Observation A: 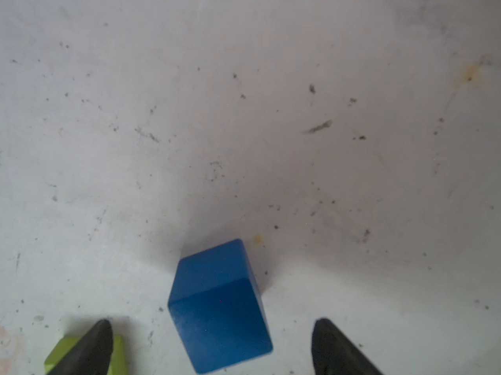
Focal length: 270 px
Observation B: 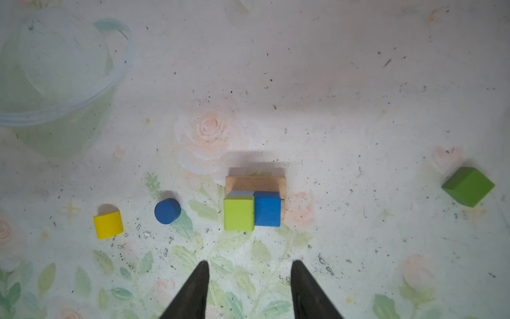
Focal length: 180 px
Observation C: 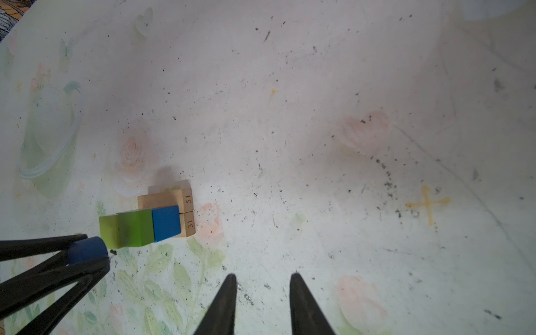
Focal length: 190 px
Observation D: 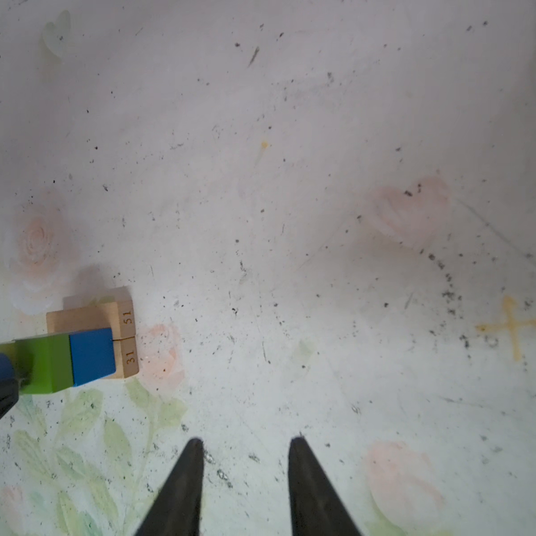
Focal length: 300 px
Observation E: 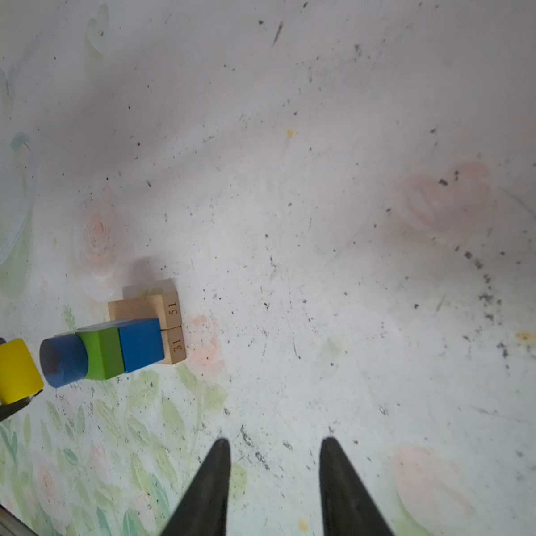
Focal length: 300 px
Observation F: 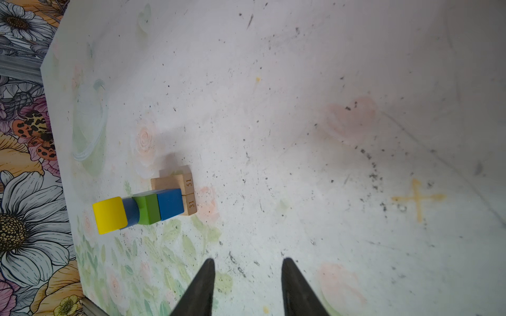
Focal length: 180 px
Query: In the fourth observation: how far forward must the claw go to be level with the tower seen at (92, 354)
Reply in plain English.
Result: Only counting the approach direction, the tower seen at (92, 354) is forward of the fingertip plane by 3.6 inches.
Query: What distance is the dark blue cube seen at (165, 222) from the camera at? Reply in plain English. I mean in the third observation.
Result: Seen from the camera, the dark blue cube seen at (165, 222) lies at a depth of 7.5 inches.
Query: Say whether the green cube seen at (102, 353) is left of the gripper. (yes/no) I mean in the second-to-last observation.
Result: Yes.
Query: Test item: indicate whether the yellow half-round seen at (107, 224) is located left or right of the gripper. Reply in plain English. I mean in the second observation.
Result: Horizontally, the yellow half-round seen at (107, 224) is offset from the gripper to the left.
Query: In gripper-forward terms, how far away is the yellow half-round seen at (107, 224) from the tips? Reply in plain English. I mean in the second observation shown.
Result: Ignoring sideways offset, the yellow half-round seen at (107, 224) is ahead of the fingertips along the gripper's axis by 5.2 inches.
